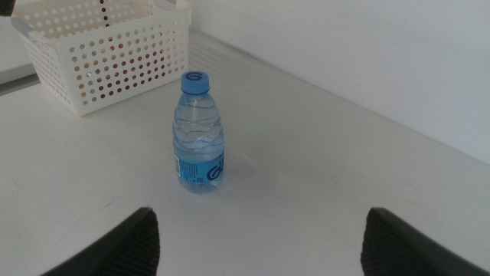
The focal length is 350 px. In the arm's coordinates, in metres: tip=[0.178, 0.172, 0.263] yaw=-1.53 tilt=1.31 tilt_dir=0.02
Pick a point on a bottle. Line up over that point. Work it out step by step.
Bottle: at (198, 138)
Going straight down, the gripper lands: below the picture
Offset right in the picture ≈ -0.055 m
Offset up in the picture ≈ 0.256 m
Picture right, in the arm's axes = (cos(yaw), sin(yaw)) = (cos(-1.53), sin(-1.53)) = (0.041, -0.999)
Picture up, in the arm's axes = (-sin(yaw), cos(yaw)) = (0.999, 0.041)
Move = offset right × picture right + offset up × picture up = -0.055 × (0.041, -0.999) + 0.256 × (0.999, 0.041) = (0.253, 0.065) m
Goal = tip + move = (0.178, 0.172) + (0.253, 0.065) = (0.431, 0.237) m
Length of the move = √(0.253² + 0.065²) = 0.261 m
Lined up before moving (within 0.02 m)? 0.261 ≥ 0.02, so no
